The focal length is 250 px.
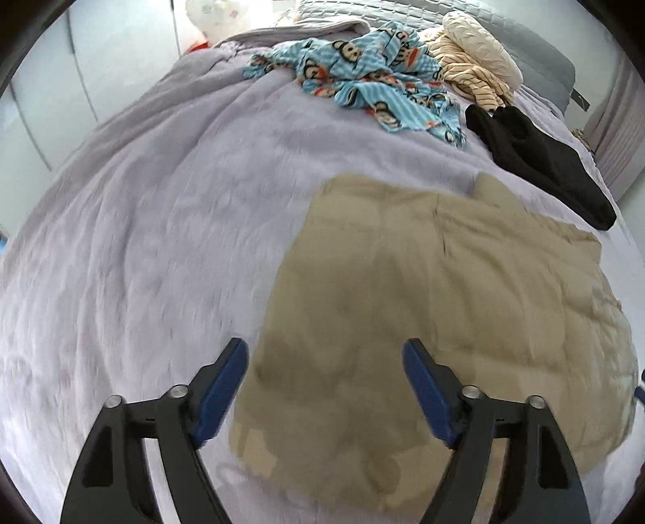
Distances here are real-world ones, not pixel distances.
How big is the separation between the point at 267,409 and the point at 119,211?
0.854 ft

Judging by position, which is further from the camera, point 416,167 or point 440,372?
point 416,167

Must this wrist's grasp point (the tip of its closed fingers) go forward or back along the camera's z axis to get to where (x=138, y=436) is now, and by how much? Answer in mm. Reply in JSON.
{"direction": "back", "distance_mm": 76}

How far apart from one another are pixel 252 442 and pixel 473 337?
0.493ft

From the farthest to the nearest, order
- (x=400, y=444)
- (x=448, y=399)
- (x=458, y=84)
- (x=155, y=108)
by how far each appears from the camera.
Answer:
(x=458, y=84)
(x=155, y=108)
(x=400, y=444)
(x=448, y=399)

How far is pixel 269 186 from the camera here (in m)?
0.25

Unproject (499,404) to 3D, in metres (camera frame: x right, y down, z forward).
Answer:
(0.061, 0.045, 0.062)

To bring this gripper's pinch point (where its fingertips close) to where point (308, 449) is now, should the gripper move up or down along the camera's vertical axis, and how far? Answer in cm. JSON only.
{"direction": "down", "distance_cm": 6.3}

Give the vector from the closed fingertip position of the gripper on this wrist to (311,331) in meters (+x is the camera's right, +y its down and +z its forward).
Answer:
(-0.007, -0.002, 0.012)

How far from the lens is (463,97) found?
53.2cm

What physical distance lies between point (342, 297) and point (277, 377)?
62 millimetres

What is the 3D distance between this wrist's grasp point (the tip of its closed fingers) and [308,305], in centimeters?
2.7

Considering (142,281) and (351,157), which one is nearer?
(142,281)

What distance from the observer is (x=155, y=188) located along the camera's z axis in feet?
0.77

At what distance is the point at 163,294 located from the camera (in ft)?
0.59

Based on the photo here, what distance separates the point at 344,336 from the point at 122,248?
23.4 cm

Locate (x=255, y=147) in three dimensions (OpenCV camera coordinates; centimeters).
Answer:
(-8.9, -16.6, 28.4)

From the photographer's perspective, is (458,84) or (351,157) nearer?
(351,157)

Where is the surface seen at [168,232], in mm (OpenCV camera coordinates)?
(-154, -43, 211)

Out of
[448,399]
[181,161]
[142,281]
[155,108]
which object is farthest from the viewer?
[155,108]

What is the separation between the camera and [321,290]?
154mm

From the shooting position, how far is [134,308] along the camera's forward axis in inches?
6.71

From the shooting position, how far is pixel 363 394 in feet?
0.42

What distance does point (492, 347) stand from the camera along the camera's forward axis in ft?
0.42

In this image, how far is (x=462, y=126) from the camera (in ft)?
1.30

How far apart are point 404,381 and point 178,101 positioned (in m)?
0.55

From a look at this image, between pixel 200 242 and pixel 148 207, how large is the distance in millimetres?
95
